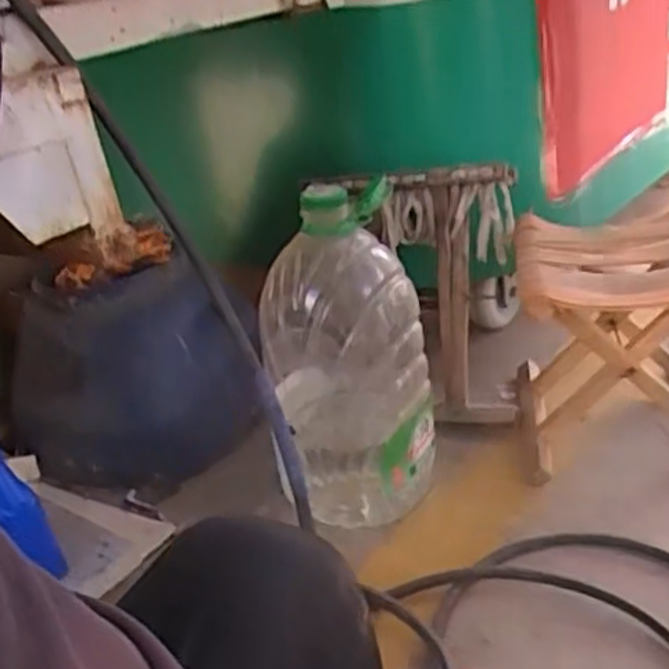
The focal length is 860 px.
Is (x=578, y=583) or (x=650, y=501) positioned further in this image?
(x=650, y=501)

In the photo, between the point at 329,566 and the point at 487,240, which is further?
the point at 487,240

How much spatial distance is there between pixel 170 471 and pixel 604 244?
69.0 cm

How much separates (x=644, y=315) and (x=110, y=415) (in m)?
0.77

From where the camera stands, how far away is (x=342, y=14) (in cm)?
111.9

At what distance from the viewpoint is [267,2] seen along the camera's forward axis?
0.96 meters

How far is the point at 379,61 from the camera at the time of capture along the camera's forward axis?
1.24m

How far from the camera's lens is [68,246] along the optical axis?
2.703ft

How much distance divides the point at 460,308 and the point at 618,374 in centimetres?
26.2

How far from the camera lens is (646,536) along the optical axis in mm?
1073

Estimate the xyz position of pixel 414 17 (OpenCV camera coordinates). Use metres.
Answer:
(0.106, -0.422, 1.166)

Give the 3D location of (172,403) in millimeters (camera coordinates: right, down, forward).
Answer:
(-230, 98, 1227)

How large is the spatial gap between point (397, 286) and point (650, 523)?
0.44 metres

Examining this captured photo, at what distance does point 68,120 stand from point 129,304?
0.42 m

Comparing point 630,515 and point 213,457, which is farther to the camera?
point 213,457

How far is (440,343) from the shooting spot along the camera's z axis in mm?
1369

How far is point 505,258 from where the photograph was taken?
1.28m

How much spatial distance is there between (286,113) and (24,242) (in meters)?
0.65

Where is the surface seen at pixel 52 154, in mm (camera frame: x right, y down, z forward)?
(-252, -160, 780)

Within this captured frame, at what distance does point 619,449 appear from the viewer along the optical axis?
1.19 m

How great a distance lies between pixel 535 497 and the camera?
1151 mm

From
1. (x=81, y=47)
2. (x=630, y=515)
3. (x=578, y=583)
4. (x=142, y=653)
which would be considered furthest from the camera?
(x=630, y=515)

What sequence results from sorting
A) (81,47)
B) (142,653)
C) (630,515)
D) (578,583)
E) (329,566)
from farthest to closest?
(630,515) → (578,583) → (81,47) → (329,566) → (142,653)
